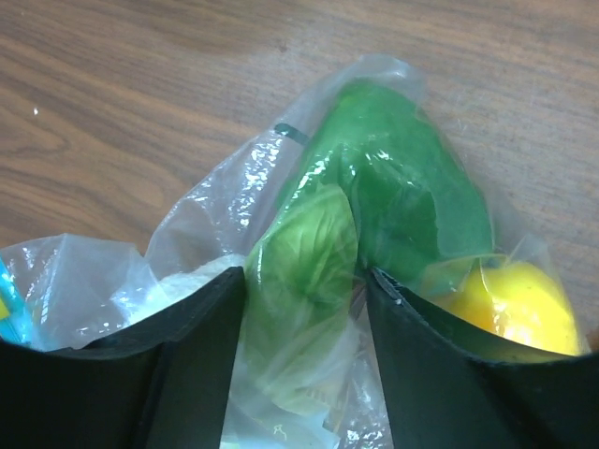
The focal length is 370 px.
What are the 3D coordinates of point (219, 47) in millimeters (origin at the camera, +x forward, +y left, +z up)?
(201, 48, 101)

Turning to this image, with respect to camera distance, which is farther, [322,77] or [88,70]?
[88,70]

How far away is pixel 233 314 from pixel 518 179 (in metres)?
0.144

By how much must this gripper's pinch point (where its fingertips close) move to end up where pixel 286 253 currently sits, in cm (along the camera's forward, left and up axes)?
(-1.8, 0.6, 1.0)

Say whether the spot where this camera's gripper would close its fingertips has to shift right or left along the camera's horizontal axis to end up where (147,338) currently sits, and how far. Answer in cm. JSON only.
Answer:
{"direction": "left", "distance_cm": 3.3}

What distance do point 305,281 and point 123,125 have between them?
0.172 m

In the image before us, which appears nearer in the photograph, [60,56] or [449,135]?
[449,135]

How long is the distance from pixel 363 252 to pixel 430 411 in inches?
2.95

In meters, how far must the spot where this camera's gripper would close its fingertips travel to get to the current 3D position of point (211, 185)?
0.093

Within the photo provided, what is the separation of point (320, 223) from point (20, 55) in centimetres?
25.0

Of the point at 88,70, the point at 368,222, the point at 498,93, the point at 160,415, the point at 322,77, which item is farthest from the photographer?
the point at 88,70

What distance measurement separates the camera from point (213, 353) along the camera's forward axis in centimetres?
10.4

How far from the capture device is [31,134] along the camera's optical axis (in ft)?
0.826

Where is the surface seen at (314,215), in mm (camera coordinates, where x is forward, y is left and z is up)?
(133, -3, 5)

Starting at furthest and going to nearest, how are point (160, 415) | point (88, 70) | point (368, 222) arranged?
point (88, 70) > point (368, 222) > point (160, 415)

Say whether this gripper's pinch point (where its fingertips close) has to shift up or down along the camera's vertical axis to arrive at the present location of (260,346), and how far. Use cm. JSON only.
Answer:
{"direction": "down", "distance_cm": 2.6}

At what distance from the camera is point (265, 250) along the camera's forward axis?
0.133 m

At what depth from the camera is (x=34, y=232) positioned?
0.269 meters

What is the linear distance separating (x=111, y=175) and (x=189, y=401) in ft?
0.655

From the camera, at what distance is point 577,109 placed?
16.1 cm

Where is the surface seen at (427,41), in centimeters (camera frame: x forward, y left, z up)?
(17.2, -5.7, 8.9)

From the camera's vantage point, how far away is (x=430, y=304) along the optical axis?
10.2 cm

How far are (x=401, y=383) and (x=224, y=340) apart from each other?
55mm

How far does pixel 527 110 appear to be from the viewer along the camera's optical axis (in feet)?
0.545

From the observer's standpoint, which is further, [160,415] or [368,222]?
[368,222]

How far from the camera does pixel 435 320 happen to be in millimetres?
90

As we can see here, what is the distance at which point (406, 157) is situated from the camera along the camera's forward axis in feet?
0.483
